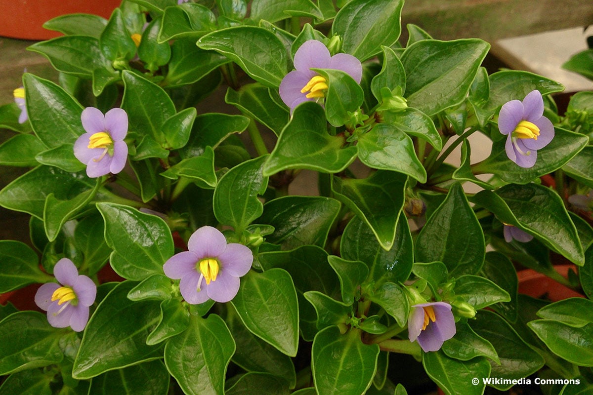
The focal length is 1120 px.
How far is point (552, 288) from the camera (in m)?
0.346
